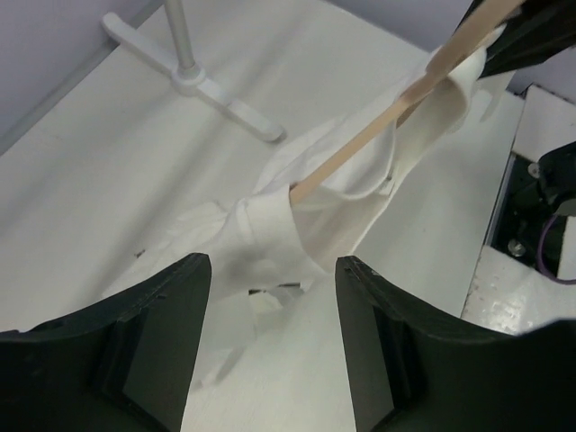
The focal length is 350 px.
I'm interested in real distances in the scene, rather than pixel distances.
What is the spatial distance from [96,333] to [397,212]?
1.768ft

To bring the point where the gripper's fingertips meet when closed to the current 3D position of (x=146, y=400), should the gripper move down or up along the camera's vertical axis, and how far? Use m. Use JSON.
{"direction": "down", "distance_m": 0.027}

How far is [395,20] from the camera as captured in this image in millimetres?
730

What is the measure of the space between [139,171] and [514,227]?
1.977 ft

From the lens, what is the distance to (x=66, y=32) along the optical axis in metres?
0.55

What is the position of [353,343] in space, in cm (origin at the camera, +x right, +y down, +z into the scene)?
(2.3, 4.1, 11.7)

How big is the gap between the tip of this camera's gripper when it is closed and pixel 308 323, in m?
0.35

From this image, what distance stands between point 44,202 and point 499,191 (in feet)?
2.35

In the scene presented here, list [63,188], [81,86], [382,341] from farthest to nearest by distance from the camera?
[81,86] → [63,188] → [382,341]

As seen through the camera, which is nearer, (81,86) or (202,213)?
(202,213)

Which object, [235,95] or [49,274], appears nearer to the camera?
[49,274]

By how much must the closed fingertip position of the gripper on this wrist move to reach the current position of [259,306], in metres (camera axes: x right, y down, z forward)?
(-0.028, 0.098, 0.326)

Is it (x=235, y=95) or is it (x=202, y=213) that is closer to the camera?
(x=202, y=213)

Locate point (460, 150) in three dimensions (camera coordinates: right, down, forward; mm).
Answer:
(313, -125, 622)

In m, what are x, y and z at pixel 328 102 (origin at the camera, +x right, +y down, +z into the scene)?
(0.079, -0.211, 0.622)

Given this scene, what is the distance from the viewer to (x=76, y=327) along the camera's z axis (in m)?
0.07

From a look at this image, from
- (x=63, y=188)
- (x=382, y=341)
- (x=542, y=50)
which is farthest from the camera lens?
(x=63, y=188)

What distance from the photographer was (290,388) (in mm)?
445

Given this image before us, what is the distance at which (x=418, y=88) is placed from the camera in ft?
0.58

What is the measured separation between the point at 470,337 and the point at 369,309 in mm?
33

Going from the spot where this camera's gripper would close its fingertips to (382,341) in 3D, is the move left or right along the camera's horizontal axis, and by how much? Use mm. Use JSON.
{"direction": "right", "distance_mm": 29}

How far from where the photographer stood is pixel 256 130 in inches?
22.23

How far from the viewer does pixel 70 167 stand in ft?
1.69

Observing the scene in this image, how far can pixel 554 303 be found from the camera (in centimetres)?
53.6

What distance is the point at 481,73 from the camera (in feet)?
0.67

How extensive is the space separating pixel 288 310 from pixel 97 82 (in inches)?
18.92

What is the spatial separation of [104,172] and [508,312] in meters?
0.64
